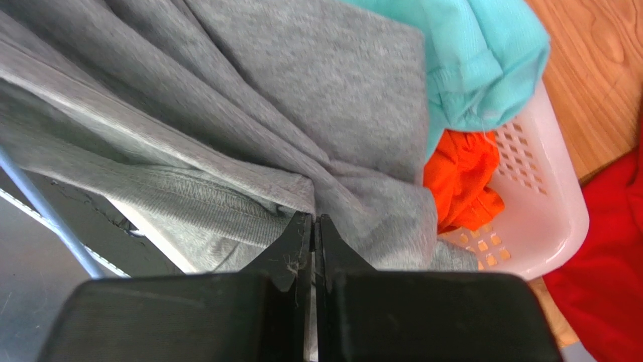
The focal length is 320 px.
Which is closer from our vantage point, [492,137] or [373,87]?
[373,87]

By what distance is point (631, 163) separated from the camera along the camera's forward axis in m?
0.289

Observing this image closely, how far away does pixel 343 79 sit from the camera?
166 millimetres

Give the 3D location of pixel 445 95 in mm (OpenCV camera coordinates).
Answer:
(76, -50, 193)

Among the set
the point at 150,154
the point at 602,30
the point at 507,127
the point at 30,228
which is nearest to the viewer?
the point at 150,154

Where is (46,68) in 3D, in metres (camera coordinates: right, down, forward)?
(-0.097, -0.040, 0.115)

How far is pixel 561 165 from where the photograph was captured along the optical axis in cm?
19.3

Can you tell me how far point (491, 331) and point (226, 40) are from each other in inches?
6.45

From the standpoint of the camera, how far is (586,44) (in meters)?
0.256

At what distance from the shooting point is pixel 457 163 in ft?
0.777

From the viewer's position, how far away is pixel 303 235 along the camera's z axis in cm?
10.8

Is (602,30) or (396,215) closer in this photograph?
(396,215)

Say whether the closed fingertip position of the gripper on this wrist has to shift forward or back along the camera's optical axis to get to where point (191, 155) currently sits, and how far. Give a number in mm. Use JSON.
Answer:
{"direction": "back", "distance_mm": 20}

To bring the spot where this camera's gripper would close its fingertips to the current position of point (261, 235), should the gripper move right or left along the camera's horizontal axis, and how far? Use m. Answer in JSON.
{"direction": "left", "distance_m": 0.024}

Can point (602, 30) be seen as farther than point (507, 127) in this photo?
Yes

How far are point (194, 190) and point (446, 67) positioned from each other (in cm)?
13.7

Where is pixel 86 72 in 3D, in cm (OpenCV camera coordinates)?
(-9.9, -4.6, 13.8)

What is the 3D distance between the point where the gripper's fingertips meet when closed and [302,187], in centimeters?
1.5

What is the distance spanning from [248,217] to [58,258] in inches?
15.01

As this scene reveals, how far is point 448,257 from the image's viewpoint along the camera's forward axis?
24.0 cm

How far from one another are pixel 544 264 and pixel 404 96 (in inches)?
6.48

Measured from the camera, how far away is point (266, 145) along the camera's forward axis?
152 millimetres

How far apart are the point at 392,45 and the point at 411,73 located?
17 millimetres

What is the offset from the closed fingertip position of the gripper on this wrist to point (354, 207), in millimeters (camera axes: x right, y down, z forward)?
(19, -3, 15)

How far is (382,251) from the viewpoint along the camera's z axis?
168 millimetres

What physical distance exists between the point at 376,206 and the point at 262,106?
78mm

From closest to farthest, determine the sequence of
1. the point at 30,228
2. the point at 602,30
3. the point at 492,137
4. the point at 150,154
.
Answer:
the point at 150,154
the point at 492,137
the point at 602,30
the point at 30,228
